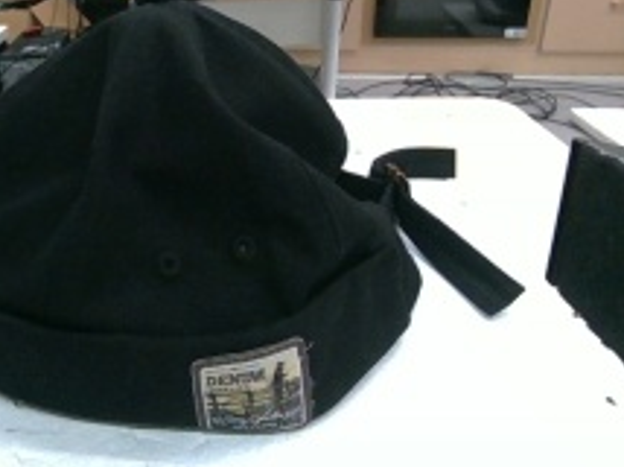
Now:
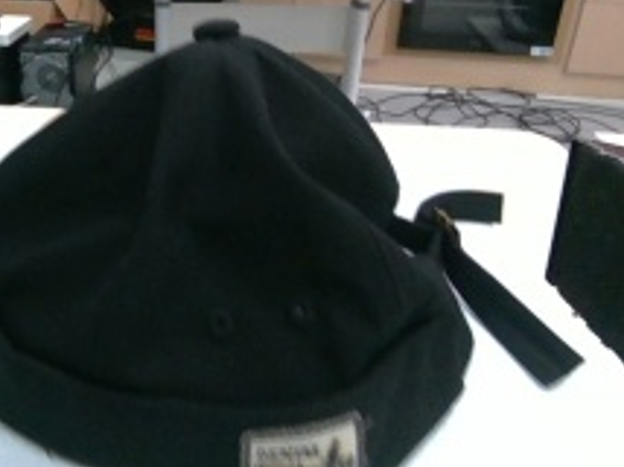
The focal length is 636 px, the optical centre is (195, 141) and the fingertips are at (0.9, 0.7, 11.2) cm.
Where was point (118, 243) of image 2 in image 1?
[69, 197]
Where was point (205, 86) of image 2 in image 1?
[144, 44]
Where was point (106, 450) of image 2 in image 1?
[67, 392]
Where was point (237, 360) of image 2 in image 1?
[185, 297]
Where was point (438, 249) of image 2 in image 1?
[389, 200]
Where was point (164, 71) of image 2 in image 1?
[107, 36]
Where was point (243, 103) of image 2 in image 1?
[181, 58]
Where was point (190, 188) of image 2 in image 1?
[132, 139]
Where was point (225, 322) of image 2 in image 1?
[173, 263]
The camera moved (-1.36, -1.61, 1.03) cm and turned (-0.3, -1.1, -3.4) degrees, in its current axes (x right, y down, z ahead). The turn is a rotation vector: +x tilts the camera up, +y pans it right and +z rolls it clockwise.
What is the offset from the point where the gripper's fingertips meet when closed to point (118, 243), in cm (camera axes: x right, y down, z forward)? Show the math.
Match in image 1: (69, 197)
Lens distortion: small
Corrected for the turn = (69, 197) rotated by (0.3, 1.1, 3.4) degrees = (79, 186)
Parallax in y = 186 − 243 = -57 px
Pixels from centre = 186 − 141 = 45 px
Depth = (focal length × move down − pixels from centre × move ahead) ÷ parallax = (636 × (-1.61) − 45 × 1.03) ÷ (-57) = (-1023.96 − 46.35) ÷ (-57) = -1070.31 ÷ (-57) = 18.8 cm
Right of the camera = (x − centre x) × depth ÷ focal length = (118 − 195) × 18.8 ÷ 636 = -2.3 cm
Down from the camera = (y − centre y) × depth ÷ focal length = (243 − 141) × 18.8 ÷ 636 = 3.0 cm
From the fingertips = (right, down, depth) − fingertips = (-2.3, 3.0, 18.8) − (0.9, 0.7, 11.2) = (-3.2, 2.3, 7.6) cm
Would closing now pinch that exact spot? no
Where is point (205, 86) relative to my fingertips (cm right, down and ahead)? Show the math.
Match in image 1: (144, 44)
Lens distortion: small
Corrected for the turn = (144, 44) rotated by (0.3, 1.1, 3.4) degrees = (162, 38)
Parallax in y = 38 − 86 = -48 px
Pixels from centre = 38 − 141 = -103 px
Depth = (focal length × move down − pixels from centre × move ahead) ÷ parallax = (636 × (-1.61) − (-103) × 1.03) ÷ (-48) = (-1023.96 − (-106.09)) ÷ (-48) = -917.87 ÷ (-48) = 19.1 cm
Right of the camera = (x − centre x) × depth ÷ focal length = (205 − 195) × 19.1 ÷ 636 = 0.3 cm
Down from the camera = (y − centre y) × depth ÷ focal length = (86 − 141) × 19.1 ÷ 636 = -1.7 cm
From the fingertips = (right, down, depth) − fingertips = (0.3, -1.7, 19.1) − (0.9, 0.7, 11.2) = (-0.6, -2.4, 7.9) cm
Would closing now pinch that exact spot? no
